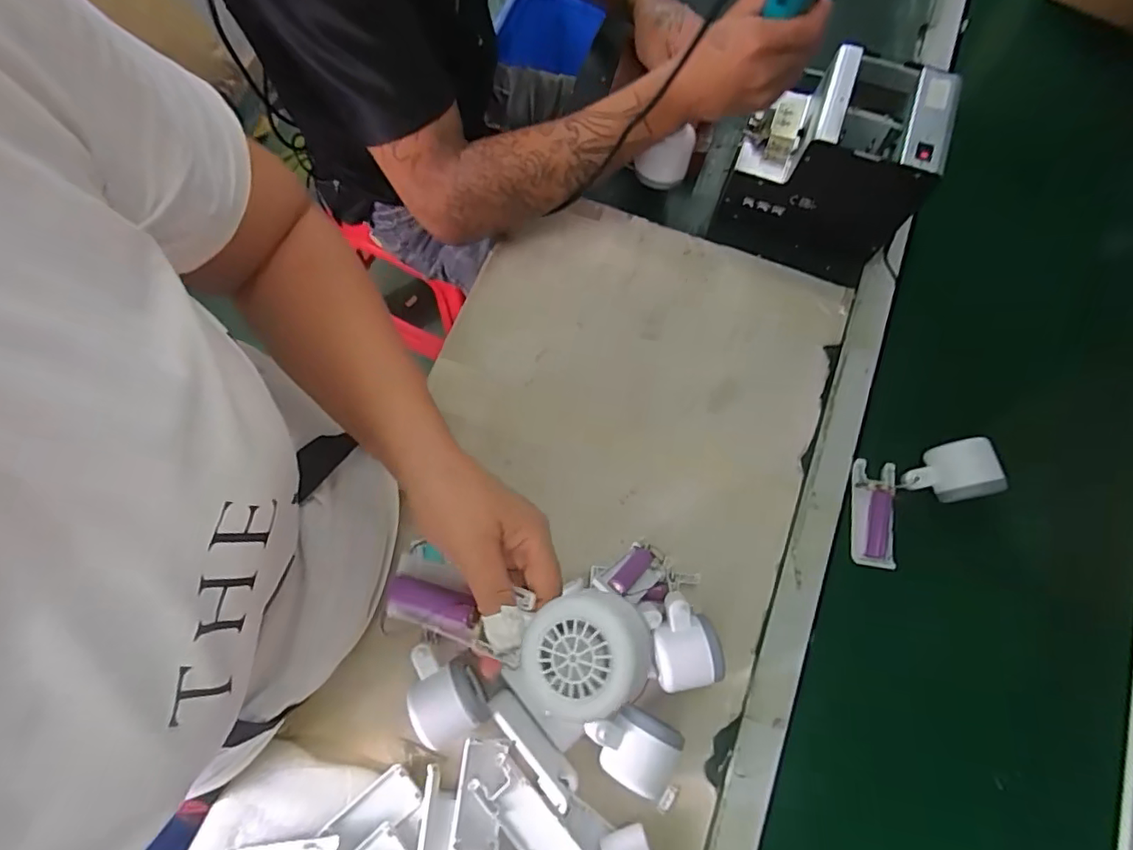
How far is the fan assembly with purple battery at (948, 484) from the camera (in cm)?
55.1
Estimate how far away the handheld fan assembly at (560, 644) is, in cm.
31.0
